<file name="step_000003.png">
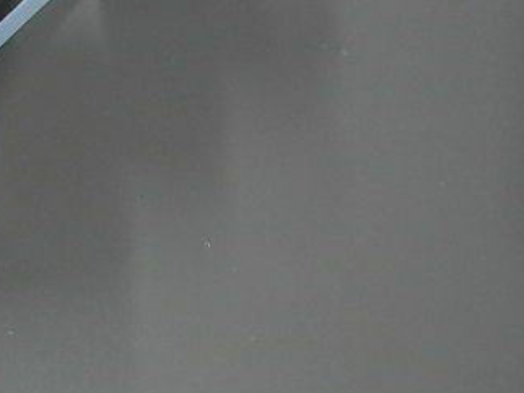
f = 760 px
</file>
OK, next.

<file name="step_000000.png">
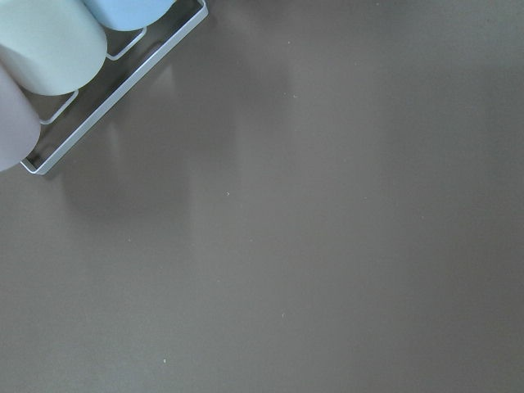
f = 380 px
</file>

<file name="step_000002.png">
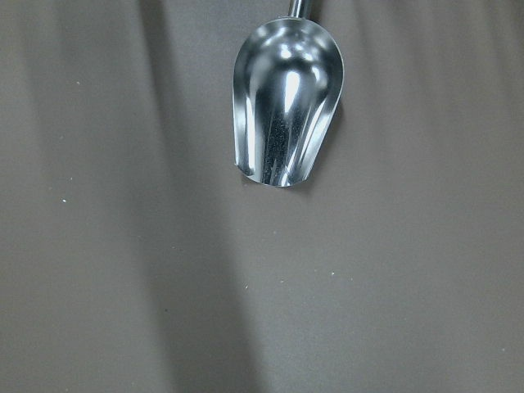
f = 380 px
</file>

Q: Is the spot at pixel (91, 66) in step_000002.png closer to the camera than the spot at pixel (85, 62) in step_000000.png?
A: No
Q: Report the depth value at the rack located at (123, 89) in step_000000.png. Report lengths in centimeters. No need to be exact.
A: 36 centimeters
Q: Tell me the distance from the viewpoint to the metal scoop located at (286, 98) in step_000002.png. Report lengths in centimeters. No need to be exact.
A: 34 centimeters
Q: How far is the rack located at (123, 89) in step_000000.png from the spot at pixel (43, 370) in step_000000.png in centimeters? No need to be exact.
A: 28 centimeters
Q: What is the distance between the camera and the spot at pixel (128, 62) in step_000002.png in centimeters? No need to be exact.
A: 38 centimeters
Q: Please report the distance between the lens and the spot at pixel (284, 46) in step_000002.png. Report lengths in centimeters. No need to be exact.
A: 34 centimeters
